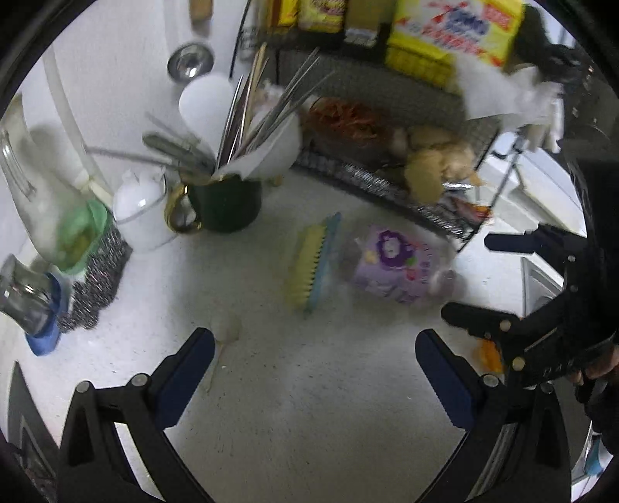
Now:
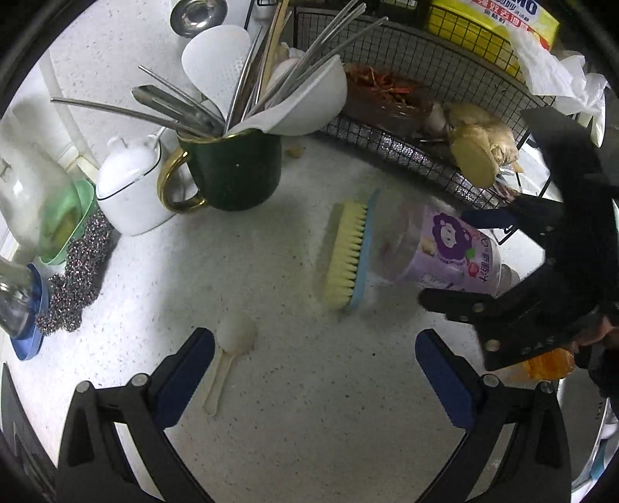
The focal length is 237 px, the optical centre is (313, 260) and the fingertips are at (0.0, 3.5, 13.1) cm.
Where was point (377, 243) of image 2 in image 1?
[336, 256]
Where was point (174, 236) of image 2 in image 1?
[178, 252]
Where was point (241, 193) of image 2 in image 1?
[229, 220]
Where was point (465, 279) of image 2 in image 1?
[405, 283]
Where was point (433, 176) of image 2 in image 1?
[391, 197]
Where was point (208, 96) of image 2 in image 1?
[201, 138]
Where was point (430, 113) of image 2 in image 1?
[392, 139]
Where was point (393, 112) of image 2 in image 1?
[356, 142]
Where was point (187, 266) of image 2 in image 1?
[187, 275]
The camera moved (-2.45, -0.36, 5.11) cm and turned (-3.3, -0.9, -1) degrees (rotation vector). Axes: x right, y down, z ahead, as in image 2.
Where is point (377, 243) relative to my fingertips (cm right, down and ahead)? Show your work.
Same point in image 1: (336, 256)
Lens distortion: small
With the camera's turn undone = (336, 256) rotated by (3.3, 0.9, 1) degrees = (340, 243)
Disparity in x = 340 - 377 = -37 px
Pixels from centre = 340 - 313 = 27 px
Depth = (focal length · move right - pixels from centre · move ahead) / disparity = (237 · (-2.45) - 27 · 5.11) / (-37) = (-580.65 - 137.97) / (-37) = -718.62 / (-37) = 19.4 cm
Right of the camera ≈ 5.4 cm
Down from the camera ≈ -1.5 cm
Offset = (right, down, depth) - fingertips = (5.4, -1.5, 19.4) - (0.0, 3.5, 13.1) = (5.4, -5.0, 6.3) cm
Between the fingers? no
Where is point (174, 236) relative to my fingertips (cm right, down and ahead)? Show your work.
Same point in image 1: (178, 252)
Lens distortion: too large to triangulate
Depth by eye ≈ 18.9 cm
Right of the camera ≈ -12.7 cm
Down from the camera ≈ -2.2 cm
Offset = (right, down, depth) - fingertips = (-12.7, -2.2, 18.9) - (0.0, 3.5, 13.1) = (-12.7, -5.7, 5.8) cm
Between the fingers? no
